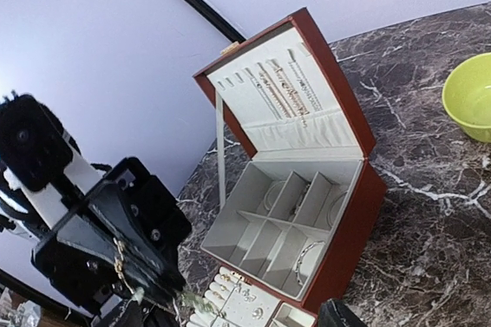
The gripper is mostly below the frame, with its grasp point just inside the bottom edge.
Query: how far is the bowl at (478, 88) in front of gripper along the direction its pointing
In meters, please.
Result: 0.211
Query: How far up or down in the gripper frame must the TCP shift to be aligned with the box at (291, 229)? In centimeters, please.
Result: down 14.2
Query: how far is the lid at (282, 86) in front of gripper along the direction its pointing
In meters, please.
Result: 0.298
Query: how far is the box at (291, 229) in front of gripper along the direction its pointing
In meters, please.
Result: 0.232
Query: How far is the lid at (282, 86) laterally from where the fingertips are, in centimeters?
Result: right 6.4
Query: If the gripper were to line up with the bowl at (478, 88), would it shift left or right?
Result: right
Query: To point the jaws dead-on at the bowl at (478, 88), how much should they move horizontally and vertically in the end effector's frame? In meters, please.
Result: right 0.294, up 0.058
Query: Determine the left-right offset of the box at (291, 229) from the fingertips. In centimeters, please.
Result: right 7.8
